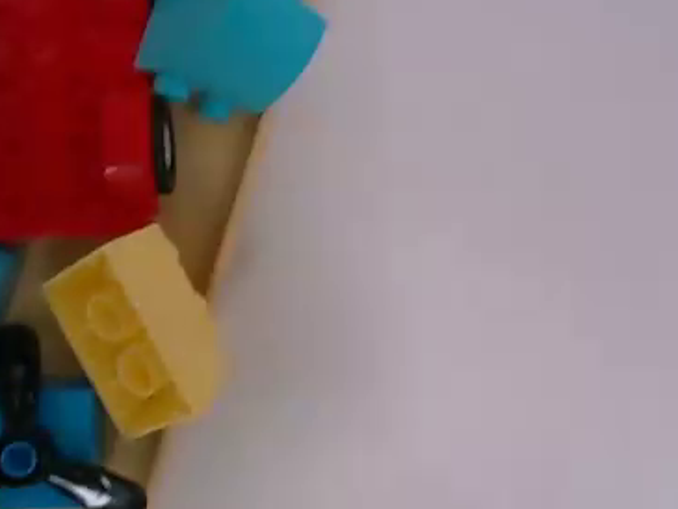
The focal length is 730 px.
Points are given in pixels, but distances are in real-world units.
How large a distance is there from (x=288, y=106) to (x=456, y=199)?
59mm

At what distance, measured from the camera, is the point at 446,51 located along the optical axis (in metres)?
0.23

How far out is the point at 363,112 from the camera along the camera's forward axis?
0.22 meters

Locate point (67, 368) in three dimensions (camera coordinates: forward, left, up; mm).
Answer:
(208, 78, -33)

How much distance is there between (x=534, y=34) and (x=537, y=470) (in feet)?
0.45

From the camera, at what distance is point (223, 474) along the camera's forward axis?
218 mm

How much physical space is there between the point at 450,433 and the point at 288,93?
116 millimetres

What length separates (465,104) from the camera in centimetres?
22.6

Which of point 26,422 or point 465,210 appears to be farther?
point 465,210

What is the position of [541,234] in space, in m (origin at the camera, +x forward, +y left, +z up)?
(0.229, -0.064, 0.006)

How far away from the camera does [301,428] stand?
0.723 ft

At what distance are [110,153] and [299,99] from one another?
0.207 feet

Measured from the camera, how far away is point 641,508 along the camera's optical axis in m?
0.23

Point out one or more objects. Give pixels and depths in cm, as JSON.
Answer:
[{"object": "paler yellow block", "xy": [138, 335], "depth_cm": 18.7}]

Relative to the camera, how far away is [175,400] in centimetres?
18.5

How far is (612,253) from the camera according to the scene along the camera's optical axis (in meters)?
0.23

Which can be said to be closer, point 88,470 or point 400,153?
point 88,470
